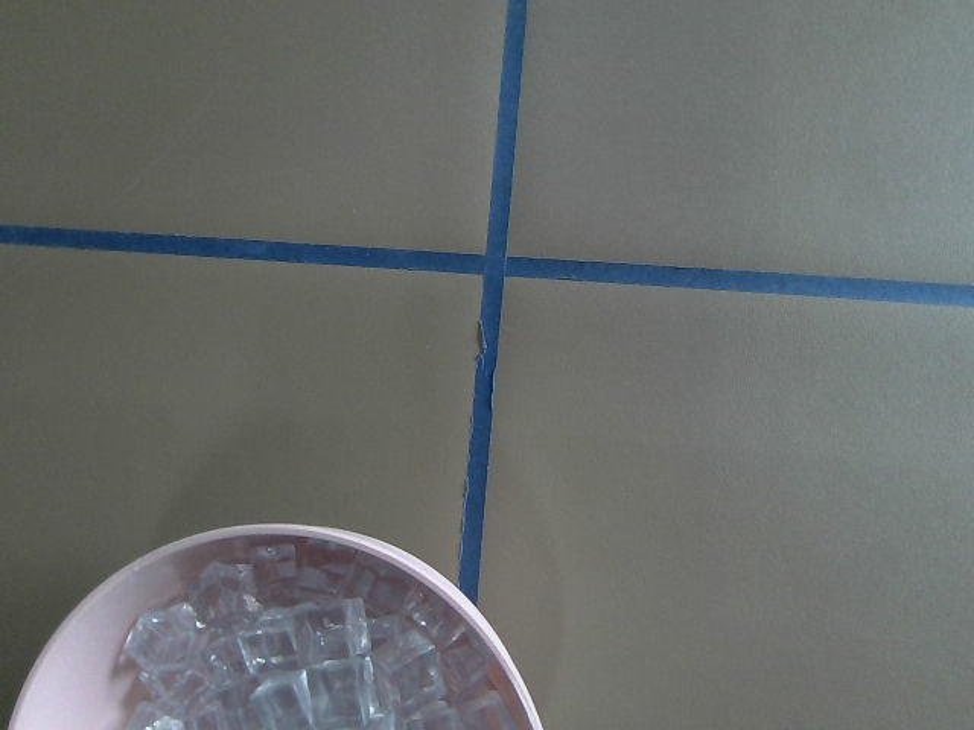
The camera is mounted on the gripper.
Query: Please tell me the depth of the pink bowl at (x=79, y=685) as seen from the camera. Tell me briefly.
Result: The pink bowl at (x=79, y=685) lies at roughly 27.7 cm from the camera.
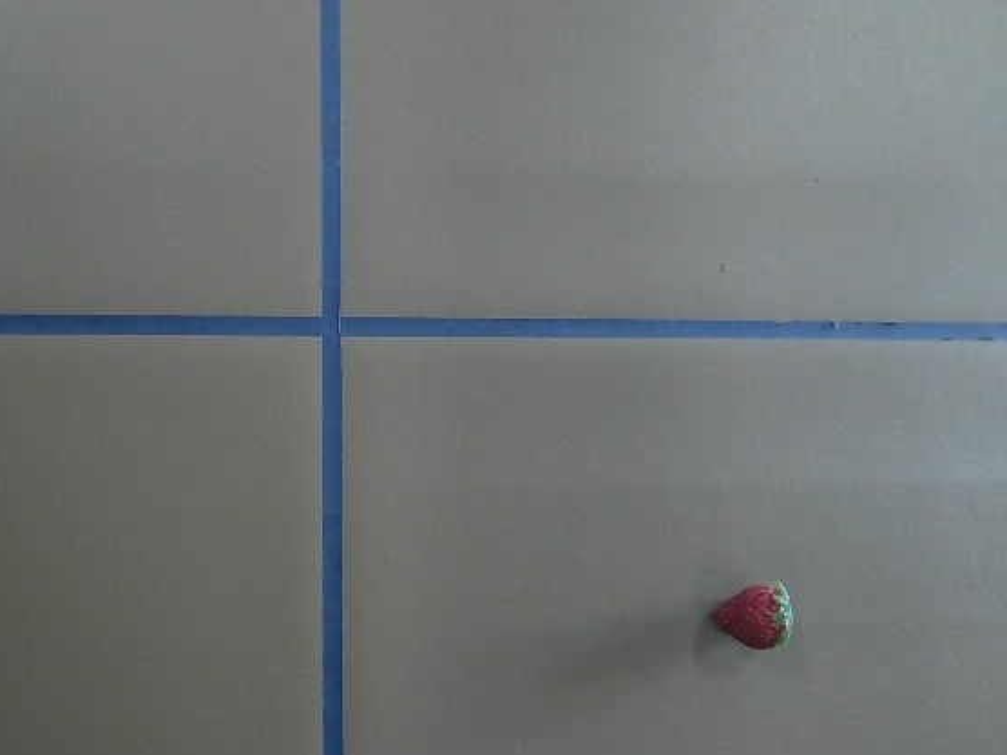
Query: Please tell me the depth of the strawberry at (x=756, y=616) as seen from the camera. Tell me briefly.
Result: The strawberry at (x=756, y=616) lies at roughly 41.0 cm from the camera.
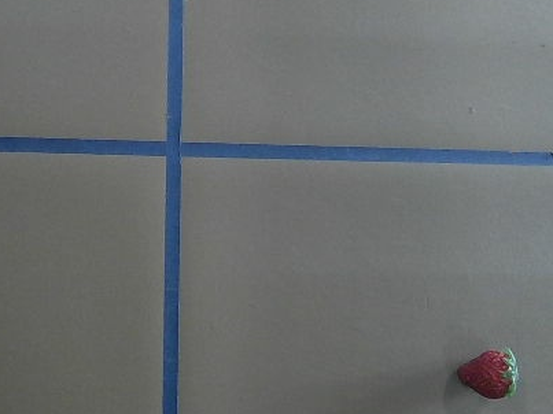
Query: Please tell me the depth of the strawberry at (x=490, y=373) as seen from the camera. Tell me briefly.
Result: The strawberry at (x=490, y=373) lies at roughly 41.1 cm from the camera.
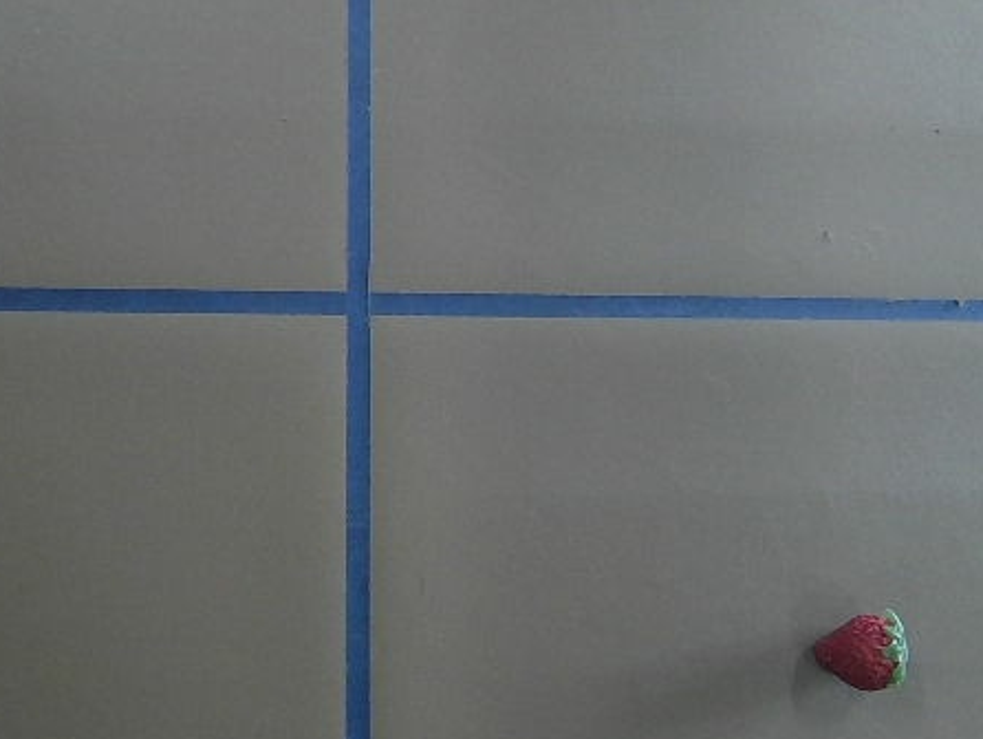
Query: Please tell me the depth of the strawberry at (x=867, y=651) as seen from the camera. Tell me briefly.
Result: The strawberry at (x=867, y=651) lies at roughly 41.7 cm from the camera.
